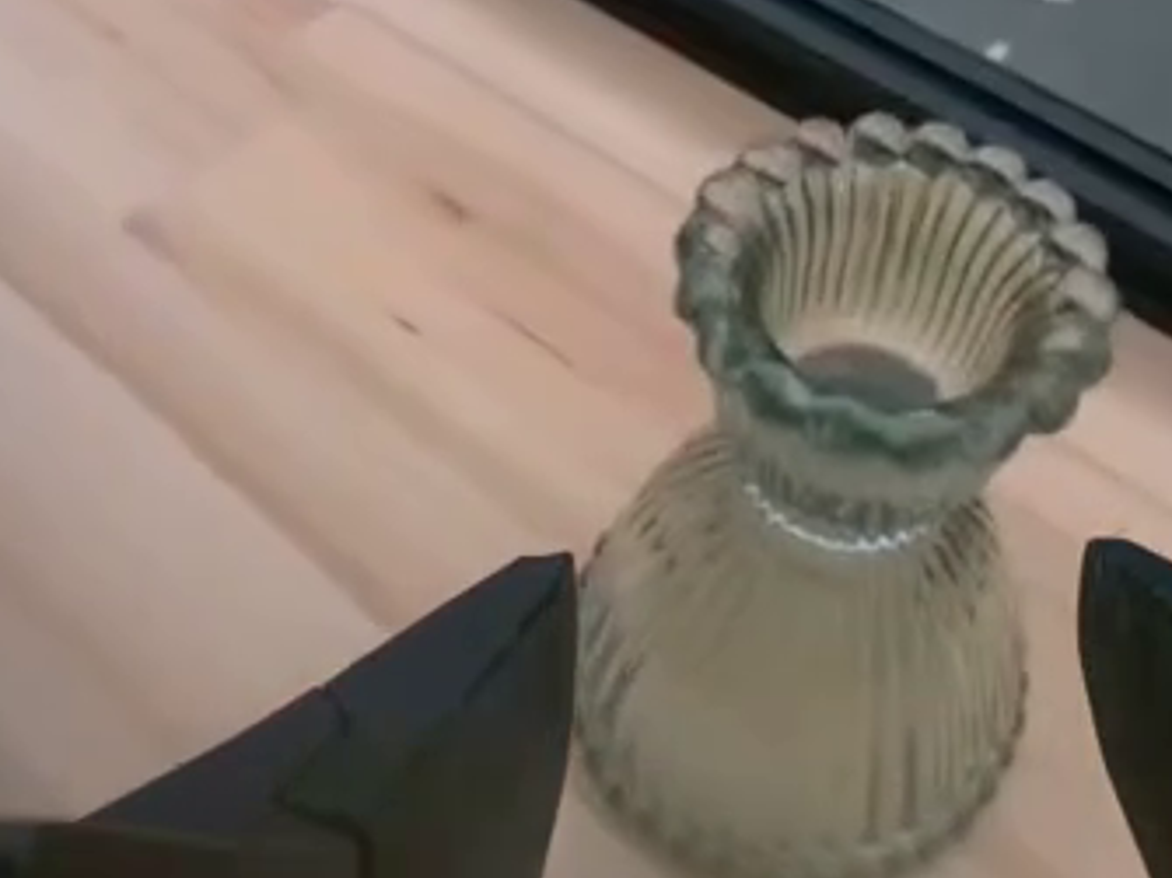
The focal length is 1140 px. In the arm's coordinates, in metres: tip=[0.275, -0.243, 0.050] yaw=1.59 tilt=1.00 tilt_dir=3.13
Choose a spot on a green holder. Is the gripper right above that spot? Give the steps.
Green holder: at (830, 582)
Going straight down, the gripper lands at: (842, 587)
Offset right in the image ≈ 0.001 m
Offset up in the image ≈ 0.009 m
Image right, in the arm's axes = (cos(yaw), sin(yaw)) = (cos(1.59), sin(1.59)) = (-0.019, 1.000)
Image up, in the arm's axes = (-sin(yaw), cos(yaw)) = (-1.000, -0.019)
Move = offset right * image right + offset up * image up = 0.001 * (-0.019, 1.000) + 0.009 * (-1.000, -0.019) = (-0.009, 0.001) m
Goal = tip + move = (0.275, -0.243) + (-0.009, 0.001) = (0.266, -0.242) m
Length of the move = sqrt((-0.009)^2 + 0.001^2) = 0.009 m
Lined up (within 0.02 m)? 0.009 < 0.02, so yes
